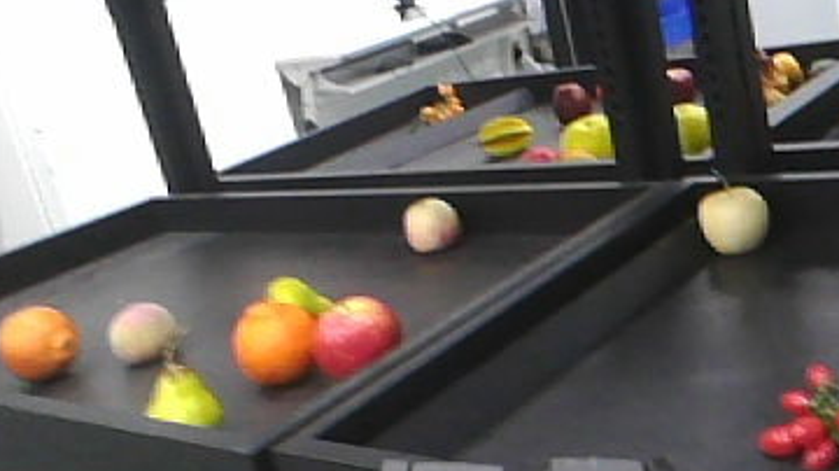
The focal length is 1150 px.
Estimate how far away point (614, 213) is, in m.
1.379
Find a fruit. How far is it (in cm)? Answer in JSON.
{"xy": [38, 343], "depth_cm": 142.4}
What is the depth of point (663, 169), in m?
1.530
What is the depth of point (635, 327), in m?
1.200
